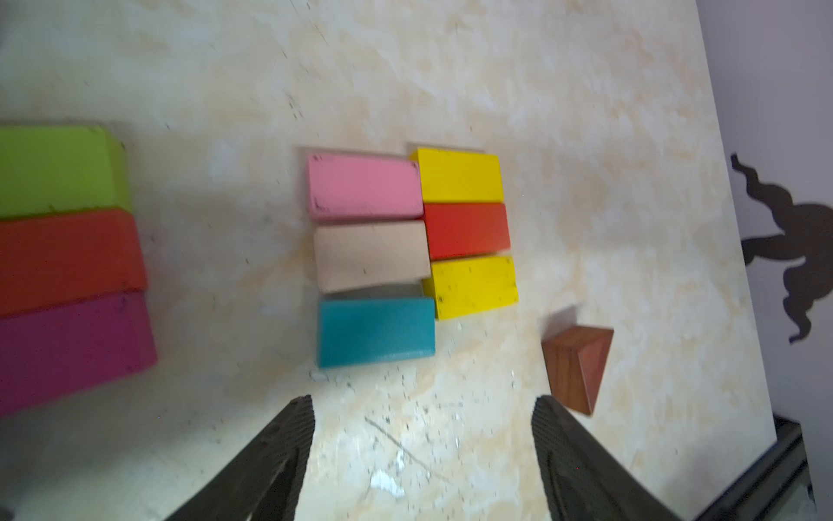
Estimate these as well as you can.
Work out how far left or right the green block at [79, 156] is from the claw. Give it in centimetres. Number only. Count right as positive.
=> -12.3
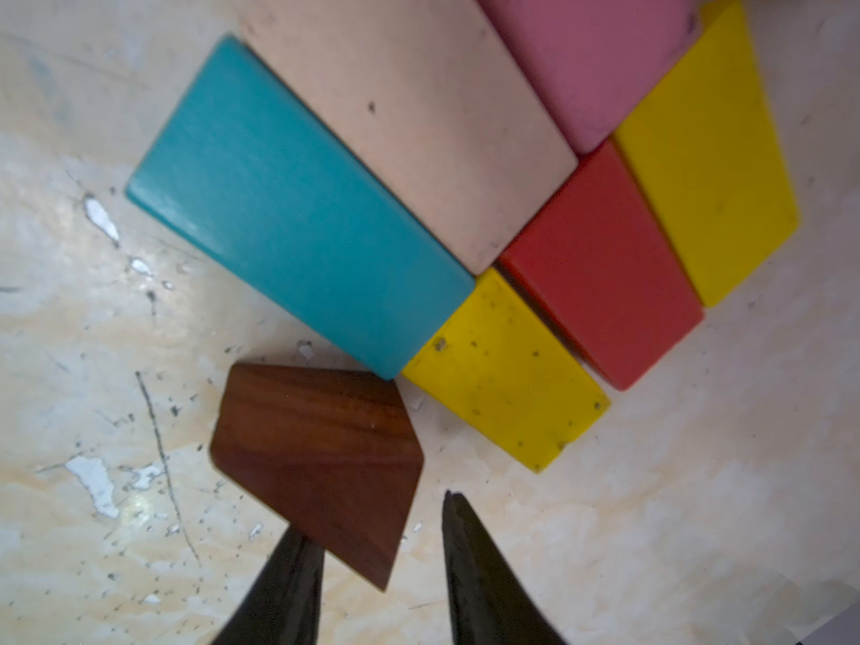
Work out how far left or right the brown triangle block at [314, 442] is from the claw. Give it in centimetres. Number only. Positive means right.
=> -1.5
